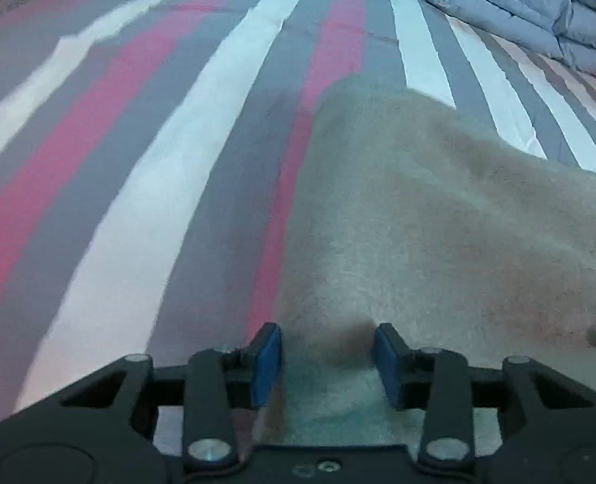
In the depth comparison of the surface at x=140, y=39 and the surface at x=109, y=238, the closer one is the surface at x=109, y=238.
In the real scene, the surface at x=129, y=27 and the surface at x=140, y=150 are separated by 21.7 cm, point to point.
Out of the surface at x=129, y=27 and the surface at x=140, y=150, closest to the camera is the surface at x=140, y=150.
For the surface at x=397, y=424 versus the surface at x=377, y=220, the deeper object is the surface at x=377, y=220.
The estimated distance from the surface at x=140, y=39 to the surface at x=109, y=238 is 24.2 cm.
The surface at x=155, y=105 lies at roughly 23.9 cm from the camera.
